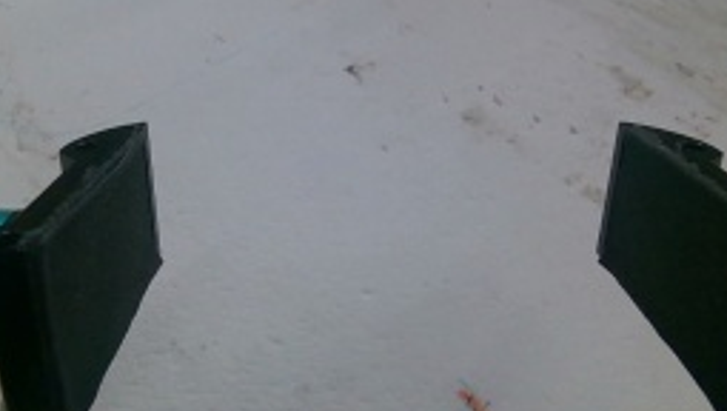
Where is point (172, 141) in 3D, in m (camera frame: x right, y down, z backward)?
(-0.067, -0.022, -0.211)

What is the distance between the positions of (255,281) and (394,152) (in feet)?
0.232

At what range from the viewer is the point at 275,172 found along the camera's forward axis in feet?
0.680

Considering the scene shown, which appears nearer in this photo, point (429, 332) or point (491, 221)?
point (429, 332)

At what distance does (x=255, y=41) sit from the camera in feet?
0.827

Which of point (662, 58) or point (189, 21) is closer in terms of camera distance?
point (189, 21)

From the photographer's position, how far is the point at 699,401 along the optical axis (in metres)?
0.175

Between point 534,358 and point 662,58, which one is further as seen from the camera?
point 662,58

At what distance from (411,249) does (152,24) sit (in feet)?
0.488

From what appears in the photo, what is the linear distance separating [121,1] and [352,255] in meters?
0.161

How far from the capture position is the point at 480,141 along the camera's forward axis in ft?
0.753

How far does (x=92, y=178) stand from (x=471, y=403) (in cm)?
11.9

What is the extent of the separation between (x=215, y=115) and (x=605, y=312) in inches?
5.66

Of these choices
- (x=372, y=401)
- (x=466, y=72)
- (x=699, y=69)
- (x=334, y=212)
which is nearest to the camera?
(x=372, y=401)

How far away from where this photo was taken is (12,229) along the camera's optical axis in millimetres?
69

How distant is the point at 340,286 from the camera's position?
0.183 m

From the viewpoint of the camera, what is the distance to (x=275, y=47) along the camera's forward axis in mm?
251

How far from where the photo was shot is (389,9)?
0.910ft

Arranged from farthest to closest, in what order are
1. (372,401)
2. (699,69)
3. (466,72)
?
(699,69), (466,72), (372,401)

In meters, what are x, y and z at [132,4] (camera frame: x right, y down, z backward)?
(-0.101, -0.088, -0.259)

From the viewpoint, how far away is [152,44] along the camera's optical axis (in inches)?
9.54

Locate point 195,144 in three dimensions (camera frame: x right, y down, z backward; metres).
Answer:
(-0.059, -0.021, -0.211)

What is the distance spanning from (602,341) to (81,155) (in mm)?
151
